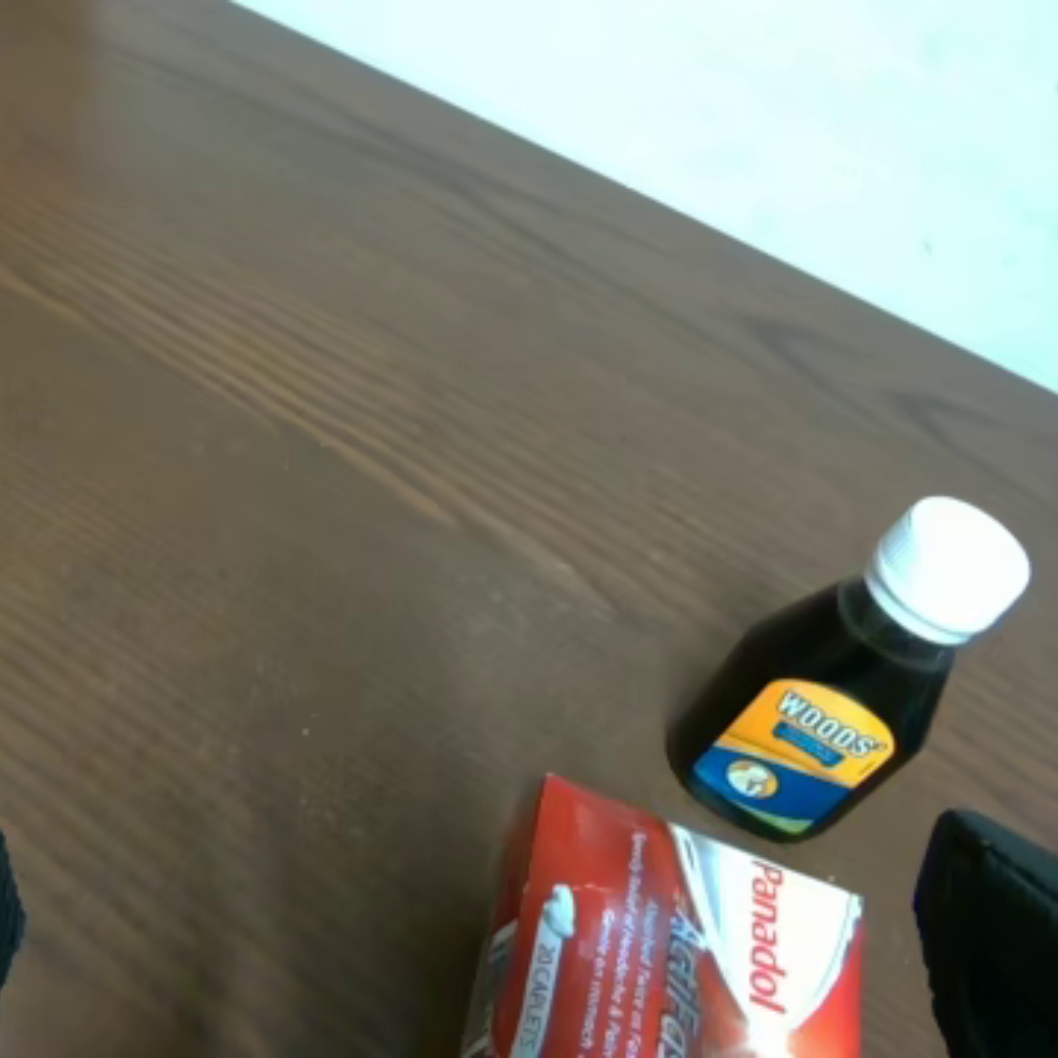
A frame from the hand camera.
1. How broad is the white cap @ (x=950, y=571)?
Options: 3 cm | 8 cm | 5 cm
3 cm
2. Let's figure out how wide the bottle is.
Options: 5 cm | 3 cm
5 cm
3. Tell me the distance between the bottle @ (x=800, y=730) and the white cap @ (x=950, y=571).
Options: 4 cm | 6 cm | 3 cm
6 cm
